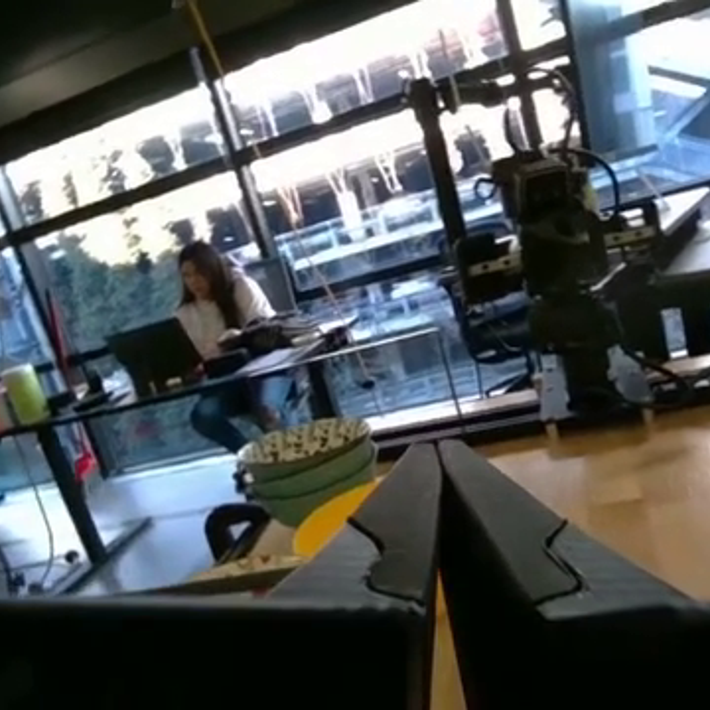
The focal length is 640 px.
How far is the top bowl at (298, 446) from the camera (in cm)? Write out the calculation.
Real size ≈ 11.6 cm
Edge pixels: (242, 465), (367, 427)
Size in the image = √((367 − 242)² + (465 − 427)²) = 131 px
Depth = focal length × real size ÷ size in the image = 640 × 11.6 ÷ 131 = 56.7 cm
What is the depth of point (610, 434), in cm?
72.7
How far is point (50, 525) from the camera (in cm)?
348.4
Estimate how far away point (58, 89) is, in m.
3.36
